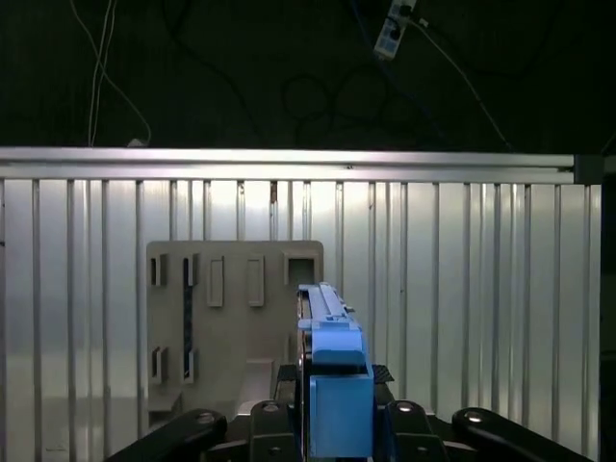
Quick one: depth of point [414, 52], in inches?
51.9 in
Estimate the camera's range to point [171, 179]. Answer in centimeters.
45.7 cm
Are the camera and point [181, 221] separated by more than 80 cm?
no
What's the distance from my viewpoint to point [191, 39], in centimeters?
128.1 cm
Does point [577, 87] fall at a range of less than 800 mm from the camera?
no
